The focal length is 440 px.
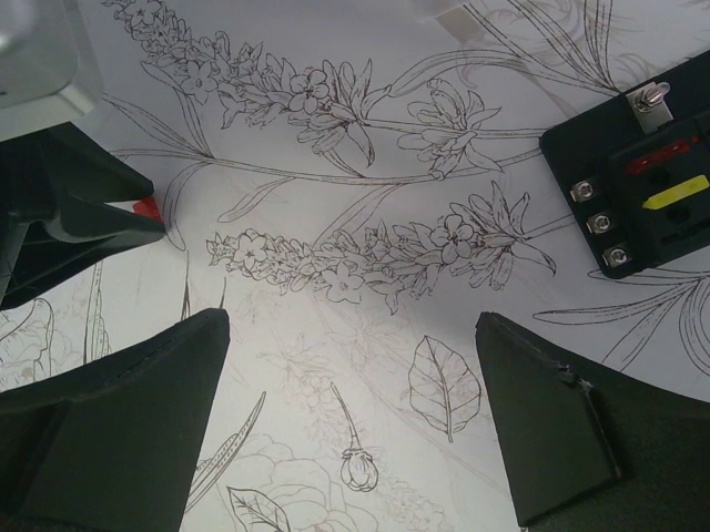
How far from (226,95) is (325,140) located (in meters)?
0.060

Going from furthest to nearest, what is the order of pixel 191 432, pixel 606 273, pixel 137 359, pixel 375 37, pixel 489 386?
pixel 375 37
pixel 606 273
pixel 489 386
pixel 191 432
pixel 137 359

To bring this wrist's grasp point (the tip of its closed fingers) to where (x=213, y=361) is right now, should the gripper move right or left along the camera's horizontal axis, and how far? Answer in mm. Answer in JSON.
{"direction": "left", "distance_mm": 39}

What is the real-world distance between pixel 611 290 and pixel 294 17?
0.198m

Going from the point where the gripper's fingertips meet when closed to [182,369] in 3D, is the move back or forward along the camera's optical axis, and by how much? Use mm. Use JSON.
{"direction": "back", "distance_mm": 38}

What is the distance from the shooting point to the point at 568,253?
190mm

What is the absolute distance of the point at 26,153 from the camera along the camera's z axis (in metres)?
0.116

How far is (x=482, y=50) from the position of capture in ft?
0.643

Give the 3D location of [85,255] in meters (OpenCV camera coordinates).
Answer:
(-0.125, -0.006, 0.198)

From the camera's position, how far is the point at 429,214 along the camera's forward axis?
20.3 centimetres

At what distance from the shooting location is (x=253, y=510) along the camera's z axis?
0.228 m

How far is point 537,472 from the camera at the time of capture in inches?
3.97

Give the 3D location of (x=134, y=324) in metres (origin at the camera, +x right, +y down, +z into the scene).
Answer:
(-0.125, 0.031, 0.241)

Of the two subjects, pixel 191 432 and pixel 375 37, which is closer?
pixel 191 432

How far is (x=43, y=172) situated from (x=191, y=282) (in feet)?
0.387

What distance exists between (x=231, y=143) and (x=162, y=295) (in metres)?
0.090

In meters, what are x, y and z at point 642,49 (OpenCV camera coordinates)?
(0.120, -0.092, 0.182)

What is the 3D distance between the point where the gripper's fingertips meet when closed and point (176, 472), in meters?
0.066

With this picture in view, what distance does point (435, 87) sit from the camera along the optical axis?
0.201m

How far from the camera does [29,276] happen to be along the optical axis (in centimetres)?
17.2

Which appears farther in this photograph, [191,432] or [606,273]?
[606,273]

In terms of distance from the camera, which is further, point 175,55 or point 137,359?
point 175,55

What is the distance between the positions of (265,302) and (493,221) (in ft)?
0.387

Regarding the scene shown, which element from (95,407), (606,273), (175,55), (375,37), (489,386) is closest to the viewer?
(95,407)

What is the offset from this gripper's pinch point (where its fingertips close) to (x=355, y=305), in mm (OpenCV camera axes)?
(4, 0, 64)

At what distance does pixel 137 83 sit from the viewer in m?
0.237

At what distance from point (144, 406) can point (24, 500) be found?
3.0cm
